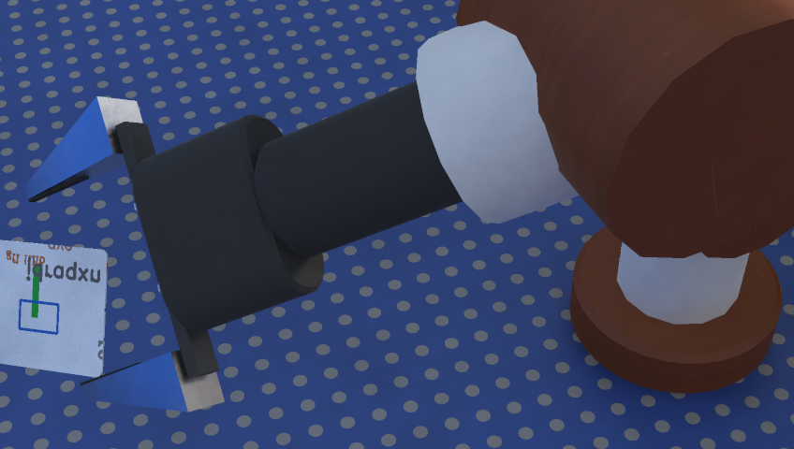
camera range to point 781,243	31.7 inches
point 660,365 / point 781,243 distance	6.3 inches
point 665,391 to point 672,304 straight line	2.1 inches
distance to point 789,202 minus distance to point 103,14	-14.2 inches
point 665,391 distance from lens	28.2 inches
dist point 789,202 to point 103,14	23.3 inches
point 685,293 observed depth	27.3 inches
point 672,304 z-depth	27.6 inches
